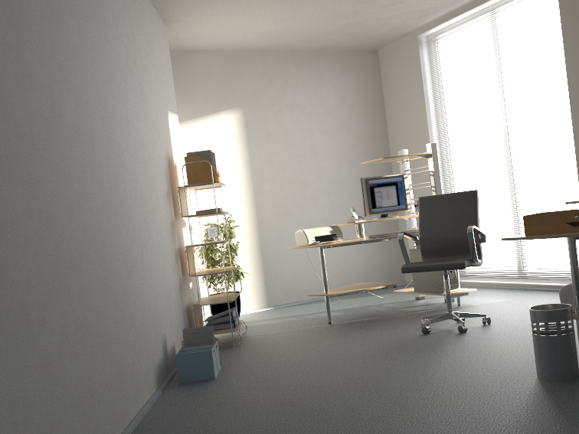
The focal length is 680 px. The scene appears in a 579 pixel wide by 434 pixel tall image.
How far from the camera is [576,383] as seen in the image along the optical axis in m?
3.39

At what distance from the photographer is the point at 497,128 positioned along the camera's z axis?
23.7ft

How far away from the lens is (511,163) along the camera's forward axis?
6.95m

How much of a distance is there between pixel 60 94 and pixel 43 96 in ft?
0.80

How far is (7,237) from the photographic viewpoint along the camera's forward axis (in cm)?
233

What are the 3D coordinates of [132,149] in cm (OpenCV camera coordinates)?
(-103, -44, 446)

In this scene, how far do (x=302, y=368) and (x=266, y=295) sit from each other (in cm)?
334

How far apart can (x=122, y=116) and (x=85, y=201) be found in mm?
1143

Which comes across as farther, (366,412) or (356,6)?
(356,6)

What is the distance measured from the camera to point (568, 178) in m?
6.48

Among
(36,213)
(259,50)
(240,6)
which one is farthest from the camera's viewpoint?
(259,50)

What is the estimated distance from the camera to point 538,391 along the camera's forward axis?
10.9 feet

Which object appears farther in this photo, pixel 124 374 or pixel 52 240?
pixel 124 374

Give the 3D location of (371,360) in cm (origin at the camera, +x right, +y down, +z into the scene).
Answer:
(54, 95, 445)

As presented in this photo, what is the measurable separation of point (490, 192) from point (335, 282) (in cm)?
210

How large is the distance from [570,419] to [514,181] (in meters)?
4.55

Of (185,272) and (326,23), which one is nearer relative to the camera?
(185,272)

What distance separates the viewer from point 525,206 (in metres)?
7.00

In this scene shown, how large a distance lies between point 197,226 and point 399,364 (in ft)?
12.3

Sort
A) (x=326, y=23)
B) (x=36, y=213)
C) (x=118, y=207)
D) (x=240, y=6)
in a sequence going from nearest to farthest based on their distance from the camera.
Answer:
(x=36, y=213) < (x=118, y=207) < (x=240, y=6) < (x=326, y=23)

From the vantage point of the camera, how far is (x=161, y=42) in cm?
622

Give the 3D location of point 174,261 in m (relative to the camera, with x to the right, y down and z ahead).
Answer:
(-0.92, 0.36, 5.43)

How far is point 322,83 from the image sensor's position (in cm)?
829
